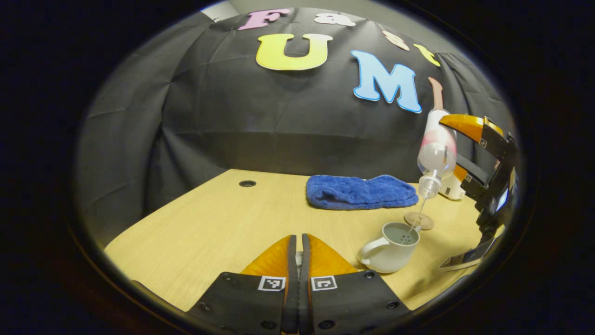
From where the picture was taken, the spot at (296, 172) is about 24.6 inches away.
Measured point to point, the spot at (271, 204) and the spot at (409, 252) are 13.1 inches apart.
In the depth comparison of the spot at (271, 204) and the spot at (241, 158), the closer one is the spot at (271, 204).
